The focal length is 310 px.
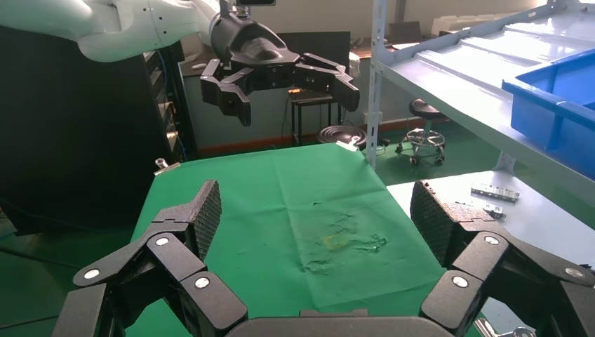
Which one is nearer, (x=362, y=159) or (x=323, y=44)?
(x=362, y=159)

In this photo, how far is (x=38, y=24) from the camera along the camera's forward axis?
0.44 m

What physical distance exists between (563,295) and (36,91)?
5.947 feet

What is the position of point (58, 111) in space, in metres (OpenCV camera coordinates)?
(-1.120, -0.279, 1.408)

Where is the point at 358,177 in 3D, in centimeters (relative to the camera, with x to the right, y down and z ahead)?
(15.4, 1.4, 79.6)

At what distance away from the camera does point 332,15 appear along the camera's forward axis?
216.0 centimetres

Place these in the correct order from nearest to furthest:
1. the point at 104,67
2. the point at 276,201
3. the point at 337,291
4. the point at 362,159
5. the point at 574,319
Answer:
the point at 574,319
the point at 337,291
the point at 276,201
the point at 362,159
the point at 104,67

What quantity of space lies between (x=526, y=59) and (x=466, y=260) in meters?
0.66

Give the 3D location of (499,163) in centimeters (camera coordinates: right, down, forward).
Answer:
(63.2, -2.5, 95.8)

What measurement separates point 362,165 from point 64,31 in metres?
0.68

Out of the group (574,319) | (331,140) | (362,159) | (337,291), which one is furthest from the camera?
(331,140)

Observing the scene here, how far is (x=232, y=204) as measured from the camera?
2.354 ft

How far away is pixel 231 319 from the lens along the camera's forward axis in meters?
0.07

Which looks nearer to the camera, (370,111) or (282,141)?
(370,111)

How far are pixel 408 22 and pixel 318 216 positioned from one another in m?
2.13

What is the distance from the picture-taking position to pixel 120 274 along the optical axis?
0.09 meters

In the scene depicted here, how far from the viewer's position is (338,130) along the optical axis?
193.0 cm

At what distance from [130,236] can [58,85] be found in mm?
861

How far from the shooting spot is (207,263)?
0.57 meters

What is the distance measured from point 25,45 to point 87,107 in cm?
30.9

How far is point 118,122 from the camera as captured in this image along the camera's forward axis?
1.50 metres

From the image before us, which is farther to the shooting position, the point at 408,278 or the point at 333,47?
the point at 333,47

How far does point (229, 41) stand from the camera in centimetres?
36.9
